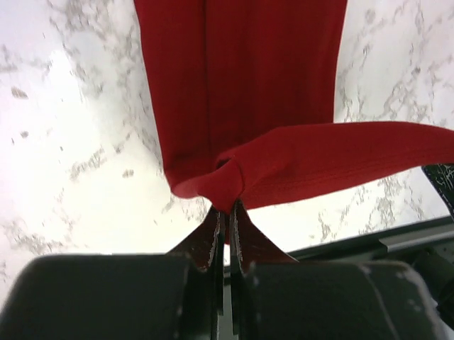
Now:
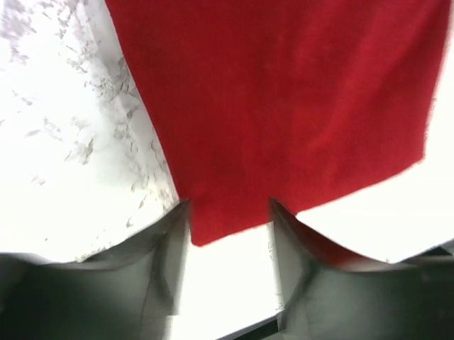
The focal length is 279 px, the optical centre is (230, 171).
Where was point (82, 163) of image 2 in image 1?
[94, 98]
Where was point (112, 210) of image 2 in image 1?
[108, 136]
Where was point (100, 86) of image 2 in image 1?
[113, 50]
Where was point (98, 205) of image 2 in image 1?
[100, 130]
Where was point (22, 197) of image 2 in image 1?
[53, 114]
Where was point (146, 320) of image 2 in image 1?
on the gripper
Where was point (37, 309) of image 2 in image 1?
on the gripper
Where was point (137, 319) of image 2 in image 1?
on the gripper
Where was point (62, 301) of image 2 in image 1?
on the gripper
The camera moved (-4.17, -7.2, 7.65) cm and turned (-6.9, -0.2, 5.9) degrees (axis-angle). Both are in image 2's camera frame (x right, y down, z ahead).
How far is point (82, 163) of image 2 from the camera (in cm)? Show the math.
In image 1: (94, 98)
Lens distortion: small
With the camera's turn undone = (94, 98) rotated by (6.9, 0.2, -5.9) degrees = (81, 76)
Shift in y = 76 - 163 = -87 px
Pixels from centre = 76 - 171 = -95 px
Depth = (focal length * move down - pixels from centre * move ahead) / shift = (279 * (-7.2) - (-95) * 7.65) / (-87) = (-2008.8 - (-726.75)) / (-87) = -1282.05 / (-87) = 14.7 cm
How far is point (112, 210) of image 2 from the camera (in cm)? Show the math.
In image 1: (108, 136)
Lens distortion: small
With the camera's turn undone = (108, 136) rotated by (6.9, 0.2, -5.9) degrees = (102, 114)
Shift in y = 114 - 210 = -96 px
Pixels from centre = 114 - 171 = -57 px
Depth = (focal length * move down - pixels from centre * move ahead) / shift = (279 * (-7.2) - (-57) * 7.65) / (-96) = (-2008.8 - (-436.05)) / (-96) = -1572.75 / (-96) = 16.4 cm
